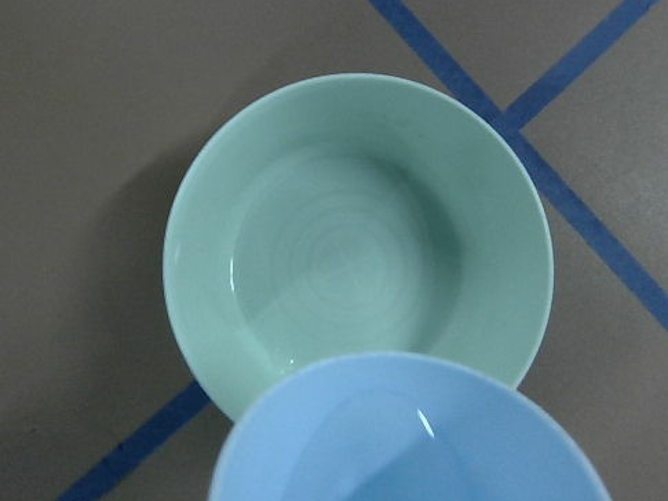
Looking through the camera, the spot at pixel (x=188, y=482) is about 22.9cm away.
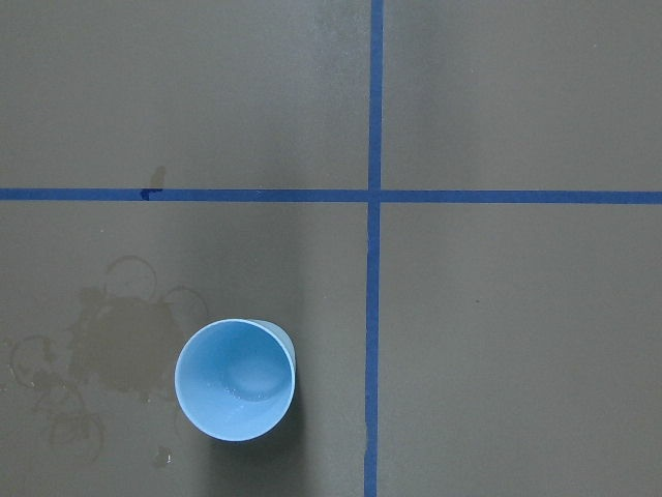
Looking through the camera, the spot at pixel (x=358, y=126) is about 38.9cm away.
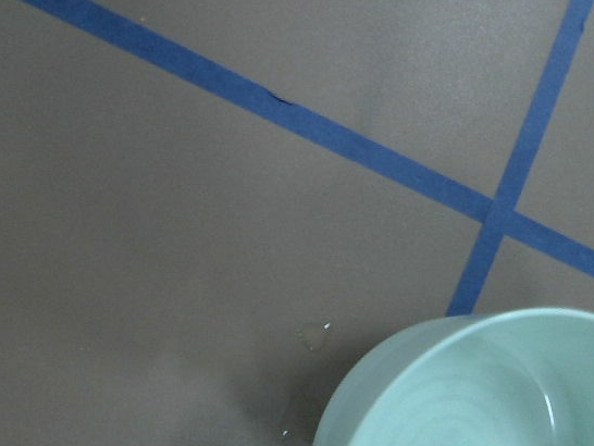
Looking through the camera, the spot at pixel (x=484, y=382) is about 18.7cm away.
